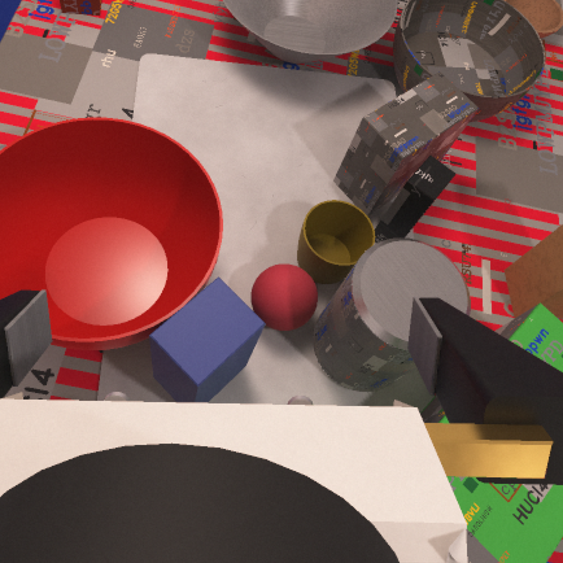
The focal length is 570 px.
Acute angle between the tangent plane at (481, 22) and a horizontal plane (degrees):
74 deg
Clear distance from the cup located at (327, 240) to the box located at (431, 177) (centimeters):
1.8 centimetres
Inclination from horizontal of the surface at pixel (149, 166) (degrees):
69 deg
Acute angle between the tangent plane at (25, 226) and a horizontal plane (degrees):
55 deg
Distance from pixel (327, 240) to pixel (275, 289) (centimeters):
9.4 centimetres
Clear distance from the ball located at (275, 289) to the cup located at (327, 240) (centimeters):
0.9 centimetres
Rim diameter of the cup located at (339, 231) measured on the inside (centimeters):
5.2 centimetres
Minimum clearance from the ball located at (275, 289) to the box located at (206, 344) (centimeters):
2.6 centimetres
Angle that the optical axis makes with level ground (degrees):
64 deg
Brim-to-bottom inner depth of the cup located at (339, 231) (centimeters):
4.4 centimetres
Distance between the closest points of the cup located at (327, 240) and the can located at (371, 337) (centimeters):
1.1 centimetres
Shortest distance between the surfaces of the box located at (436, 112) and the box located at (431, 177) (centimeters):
0.9 centimetres
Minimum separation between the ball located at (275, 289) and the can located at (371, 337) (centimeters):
0.6 centimetres
